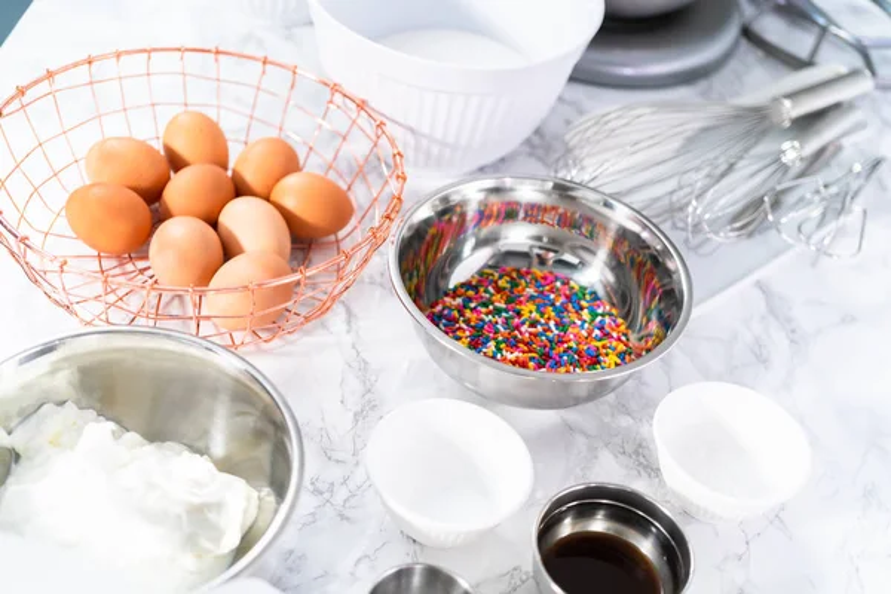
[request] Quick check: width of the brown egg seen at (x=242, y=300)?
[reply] Roughly 4.5 centimeters.
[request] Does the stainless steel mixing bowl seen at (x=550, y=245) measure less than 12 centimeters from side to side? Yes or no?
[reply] no
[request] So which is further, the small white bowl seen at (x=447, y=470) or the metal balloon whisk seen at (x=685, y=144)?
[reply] It's the metal balloon whisk.
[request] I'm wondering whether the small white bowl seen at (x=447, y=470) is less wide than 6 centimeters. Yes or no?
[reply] no
